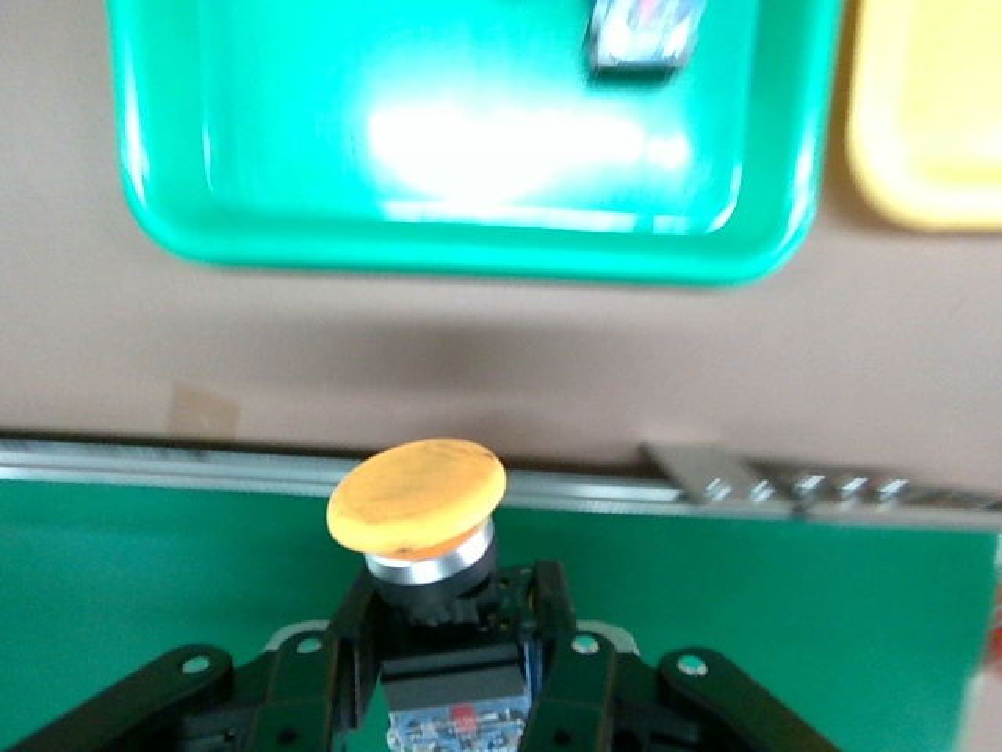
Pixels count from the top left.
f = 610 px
- To bring the yellow tray seen at (924, 133) to the yellow button seen at (418, 497), should the robot move it toward the left or the right side of the image?
A. right B. left
- B
- When the green tray seen at (440, 137) is moved to the yellow tray seen at (924, 133), does it go right or left in the photo?
A. left B. right
- B
- From the camera's point of view, does the green tray seen at (440, 137) need to move closer or farther to get to the yellow button seen at (418, 497)?
A. farther B. closer
- B
- Is the yellow button seen at (418, 497) slimmer than 20 millimeters?
A. No B. Yes
- A
- If someone slid the yellow button seen at (418, 497) over to the yellow tray seen at (924, 133), would it travel up or down in the frame?
A. down B. up
- B
- which way does the yellow button seen at (418, 497) move in the image to get to the green tray seen at (440, 137), up or down?
A. up B. down
- A
